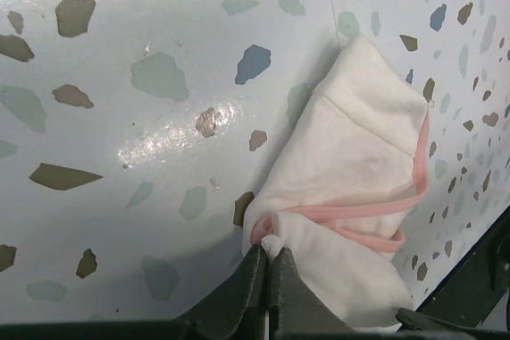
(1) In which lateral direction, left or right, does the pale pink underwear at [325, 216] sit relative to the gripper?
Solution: To line up with the pale pink underwear at [325, 216], the gripper must shift right.
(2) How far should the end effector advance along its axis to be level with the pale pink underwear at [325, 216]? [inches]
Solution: Ignoring sideways offset, the pale pink underwear at [325, 216] is ahead of the fingertips along the approach axis by 1 inch.
